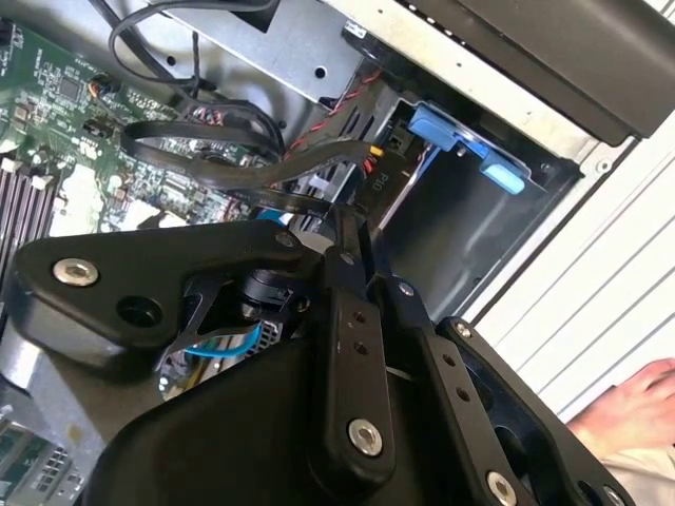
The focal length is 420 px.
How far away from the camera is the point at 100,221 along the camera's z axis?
0.316m

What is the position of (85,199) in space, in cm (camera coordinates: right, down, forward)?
(-18.6, -3.8, 30.9)

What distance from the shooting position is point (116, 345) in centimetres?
6.5

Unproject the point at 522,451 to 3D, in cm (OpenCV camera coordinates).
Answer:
(4.2, 4.5, 9.4)

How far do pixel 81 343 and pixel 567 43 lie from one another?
0.145 meters

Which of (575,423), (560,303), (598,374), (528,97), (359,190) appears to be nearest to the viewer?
(528,97)

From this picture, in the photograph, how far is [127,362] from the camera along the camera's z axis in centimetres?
6.7

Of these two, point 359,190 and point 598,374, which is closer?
point 359,190

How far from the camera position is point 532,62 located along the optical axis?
0.126m

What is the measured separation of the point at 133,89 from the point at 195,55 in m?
0.049

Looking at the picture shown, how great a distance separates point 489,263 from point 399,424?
11.0 centimetres

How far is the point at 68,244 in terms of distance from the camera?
75 mm

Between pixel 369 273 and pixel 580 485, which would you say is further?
pixel 369 273

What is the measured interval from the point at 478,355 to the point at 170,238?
0.082 metres

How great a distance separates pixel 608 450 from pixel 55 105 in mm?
718

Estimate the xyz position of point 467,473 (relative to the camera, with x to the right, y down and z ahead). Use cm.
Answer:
(2.1, 3.6, 6.7)

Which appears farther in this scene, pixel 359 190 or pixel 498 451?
pixel 359 190

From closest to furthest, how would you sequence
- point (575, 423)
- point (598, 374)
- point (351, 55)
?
point (351, 55), point (598, 374), point (575, 423)

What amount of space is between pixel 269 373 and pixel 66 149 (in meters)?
0.293

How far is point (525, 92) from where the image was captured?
13.0 centimetres

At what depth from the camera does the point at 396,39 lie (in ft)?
0.406

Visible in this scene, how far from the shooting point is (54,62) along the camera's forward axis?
0.269 m

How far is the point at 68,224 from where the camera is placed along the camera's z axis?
12.48 inches
